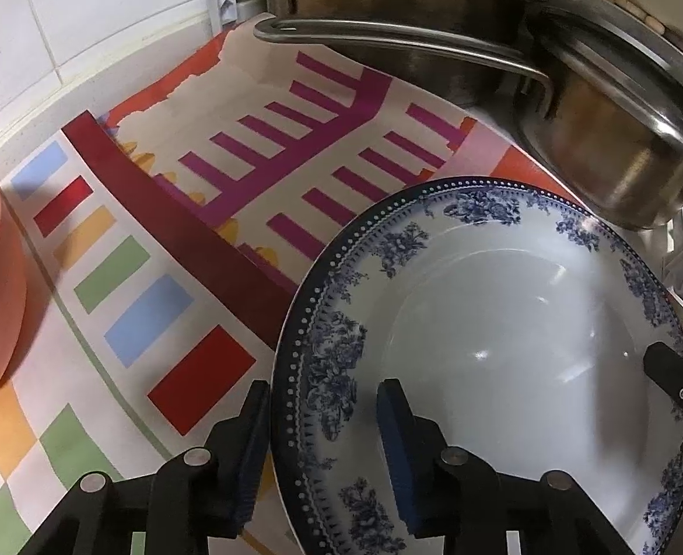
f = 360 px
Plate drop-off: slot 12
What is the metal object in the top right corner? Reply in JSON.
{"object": "metal pot"}
The spot at pixel x=137, y=311 — depth (centimetres)? A rough figure will do.
Approximately 13 cm.
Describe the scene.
A white plate with a dark rim and blue floral pattern sits in front of black gripper jaws. Beneath and behind it is a colorful patterned covering with blocks and stripes. Metal cookware stands at the back, near white tiles.
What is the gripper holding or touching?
One gripper's jaws are at the rim of a plate, apparently gripping it.
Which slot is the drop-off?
Slot 12
